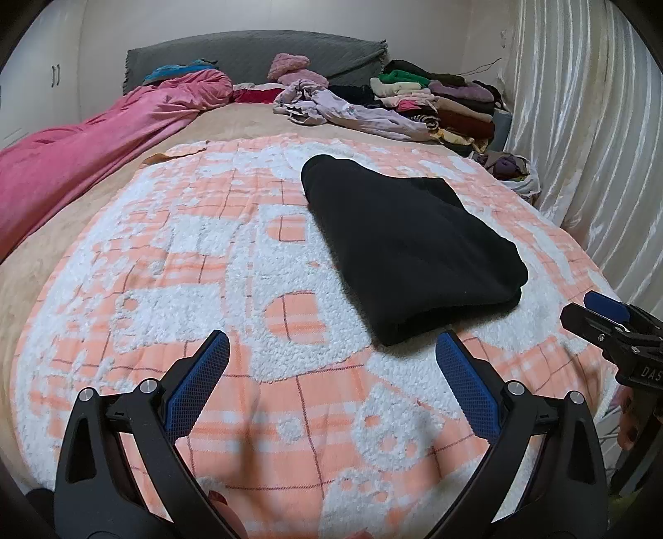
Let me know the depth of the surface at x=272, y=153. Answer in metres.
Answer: 0.504 m
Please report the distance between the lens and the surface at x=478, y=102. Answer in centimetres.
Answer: 144.1 cm
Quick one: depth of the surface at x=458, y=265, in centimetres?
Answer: 19.9 cm
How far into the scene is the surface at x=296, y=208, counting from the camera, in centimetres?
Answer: 32.9 cm
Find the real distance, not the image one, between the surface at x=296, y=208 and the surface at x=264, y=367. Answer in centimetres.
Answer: 22.1 cm
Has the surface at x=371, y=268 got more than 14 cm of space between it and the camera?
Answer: Yes
